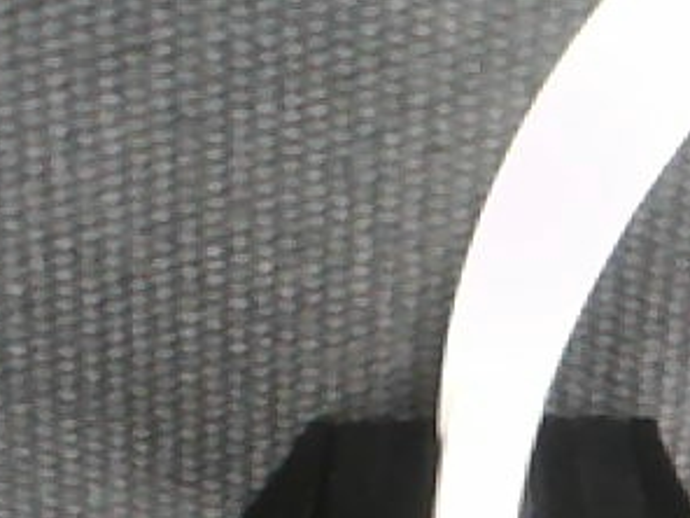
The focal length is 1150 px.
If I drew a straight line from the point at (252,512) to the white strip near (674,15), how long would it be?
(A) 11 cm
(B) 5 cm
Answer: B
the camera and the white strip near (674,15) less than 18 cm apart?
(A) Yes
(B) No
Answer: A
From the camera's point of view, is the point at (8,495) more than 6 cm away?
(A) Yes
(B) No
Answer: A
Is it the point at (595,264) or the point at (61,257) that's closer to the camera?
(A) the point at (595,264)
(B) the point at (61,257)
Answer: A
